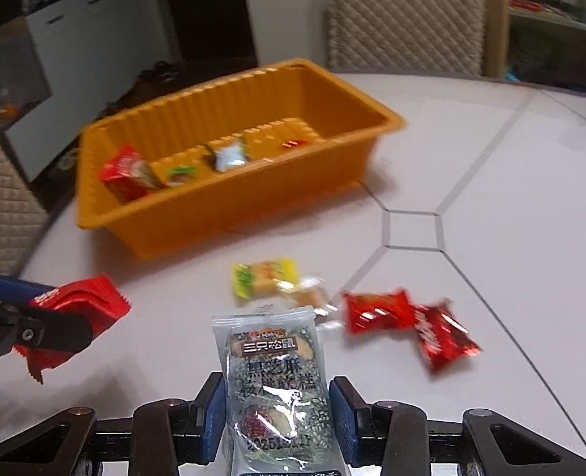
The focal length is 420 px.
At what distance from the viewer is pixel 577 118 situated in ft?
1.580

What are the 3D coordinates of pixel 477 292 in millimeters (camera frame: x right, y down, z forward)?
(134, 37, 285)

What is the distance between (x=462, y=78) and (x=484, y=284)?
1.394 feet

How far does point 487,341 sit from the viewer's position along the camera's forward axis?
0.253 m

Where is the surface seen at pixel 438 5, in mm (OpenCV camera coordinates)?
(398, -647, 989)

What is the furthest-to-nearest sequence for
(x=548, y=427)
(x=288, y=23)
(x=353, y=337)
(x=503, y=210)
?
(x=288, y=23) > (x=503, y=210) > (x=353, y=337) > (x=548, y=427)

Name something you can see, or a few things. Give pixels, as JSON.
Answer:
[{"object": "clear sesame snack pack", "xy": [274, 396]}]

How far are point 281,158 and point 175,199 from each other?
0.279 feet

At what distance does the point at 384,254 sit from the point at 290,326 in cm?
19.0

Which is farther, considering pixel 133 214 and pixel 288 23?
pixel 288 23

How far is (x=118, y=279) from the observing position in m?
0.335

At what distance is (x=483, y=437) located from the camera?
72mm

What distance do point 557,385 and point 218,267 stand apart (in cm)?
26.3

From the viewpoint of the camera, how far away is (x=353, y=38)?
1105 mm

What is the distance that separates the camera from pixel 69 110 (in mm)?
2121

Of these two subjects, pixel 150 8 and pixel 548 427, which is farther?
pixel 150 8

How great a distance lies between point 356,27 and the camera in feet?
3.554

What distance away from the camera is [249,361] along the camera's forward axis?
13.7 cm
